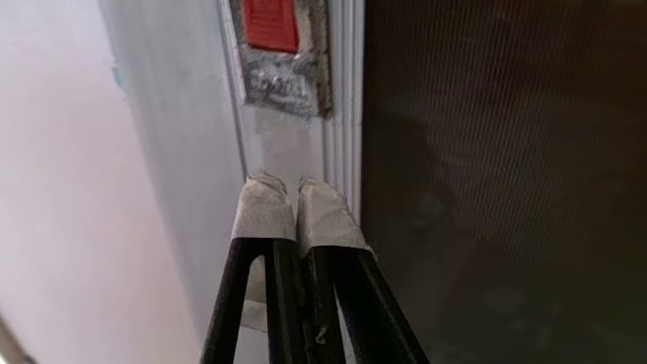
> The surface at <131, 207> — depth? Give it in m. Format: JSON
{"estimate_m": 0.67}
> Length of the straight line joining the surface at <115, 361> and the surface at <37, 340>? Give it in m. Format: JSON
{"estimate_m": 0.21}
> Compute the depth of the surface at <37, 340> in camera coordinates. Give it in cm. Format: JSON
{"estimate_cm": 109}
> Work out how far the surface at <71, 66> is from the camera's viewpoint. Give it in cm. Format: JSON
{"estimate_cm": 56}
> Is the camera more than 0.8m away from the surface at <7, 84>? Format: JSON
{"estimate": false}
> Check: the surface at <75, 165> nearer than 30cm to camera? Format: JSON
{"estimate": false}
